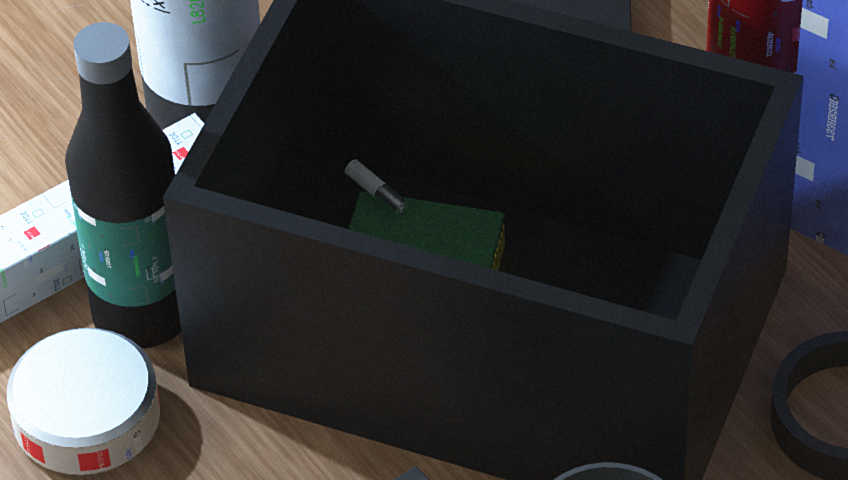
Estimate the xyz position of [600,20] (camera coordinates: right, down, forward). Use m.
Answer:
(0.110, -0.137, 2.063)

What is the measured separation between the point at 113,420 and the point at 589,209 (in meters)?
0.317

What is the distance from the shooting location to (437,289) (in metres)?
1.756

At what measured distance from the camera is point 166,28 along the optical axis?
1.952m

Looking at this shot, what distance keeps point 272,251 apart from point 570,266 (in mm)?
244

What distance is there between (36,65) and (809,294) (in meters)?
0.511

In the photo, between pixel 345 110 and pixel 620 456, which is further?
pixel 345 110

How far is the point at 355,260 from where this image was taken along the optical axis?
1.763 metres

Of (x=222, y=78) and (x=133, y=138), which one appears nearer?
(x=133, y=138)

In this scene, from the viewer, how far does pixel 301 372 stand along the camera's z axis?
6.109ft

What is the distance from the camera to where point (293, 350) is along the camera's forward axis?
1.849 meters

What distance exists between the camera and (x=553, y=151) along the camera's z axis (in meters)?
1.936

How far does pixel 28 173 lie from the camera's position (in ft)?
6.638

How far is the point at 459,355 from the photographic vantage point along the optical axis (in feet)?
5.883

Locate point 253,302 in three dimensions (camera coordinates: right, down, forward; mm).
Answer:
(-94, 35, 1828)

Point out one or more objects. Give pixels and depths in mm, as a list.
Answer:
- battery [376, 187]: 1951 mm

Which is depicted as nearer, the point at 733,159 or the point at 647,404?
the point at 647,404

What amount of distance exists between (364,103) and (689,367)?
33.3 centimetres
